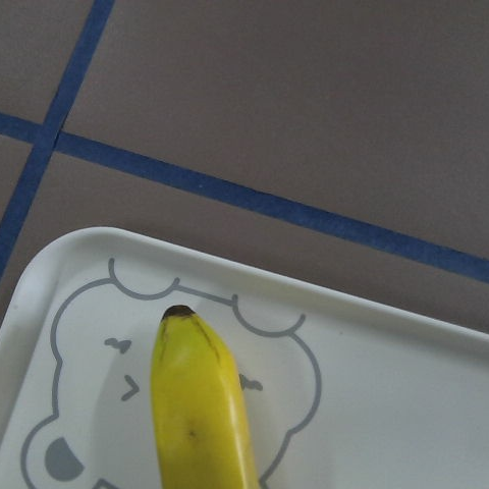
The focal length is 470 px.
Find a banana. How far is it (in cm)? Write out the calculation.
Position in the image: (205, 452)
Edges: (152, 407), (241, 393)
Size in pixels = sqrt((241 - 152)^2 + (407 - 393)^2) = 90 px
True size ≈ 3.1 cm
Depth = focal length * true size / size in pixels = 470 * 3.1 / 90 = 16.2 cm
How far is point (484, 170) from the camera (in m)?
0.207
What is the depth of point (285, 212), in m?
0.205
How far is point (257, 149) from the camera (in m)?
0.211
